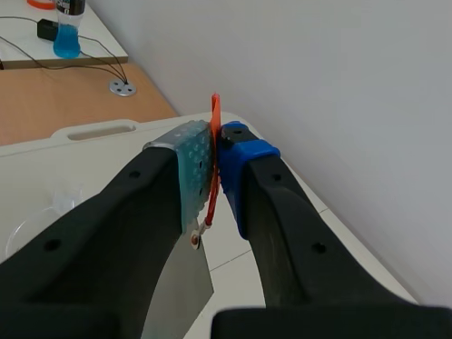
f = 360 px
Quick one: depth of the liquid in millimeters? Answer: 1000 millimetres
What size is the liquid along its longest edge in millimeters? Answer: 93 millimetres
